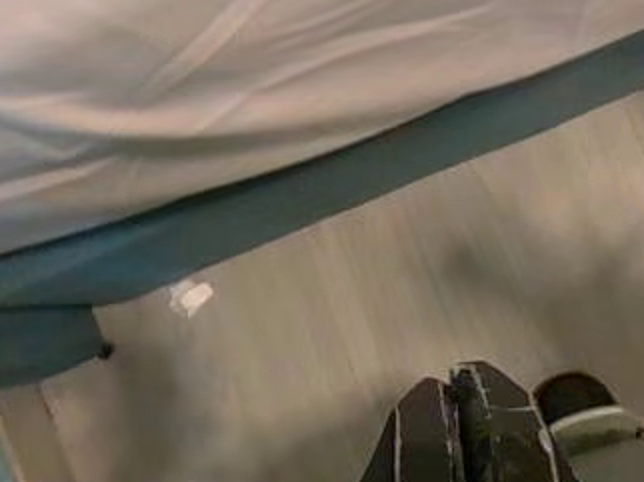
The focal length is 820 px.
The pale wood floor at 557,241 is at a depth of 64 centimetres.
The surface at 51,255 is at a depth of 52 centimetres.
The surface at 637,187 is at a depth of 62 centimetres.
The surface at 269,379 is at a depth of 70 centimetres.
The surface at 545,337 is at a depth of 64 centimetres.
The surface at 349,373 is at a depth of 68 centimetres.
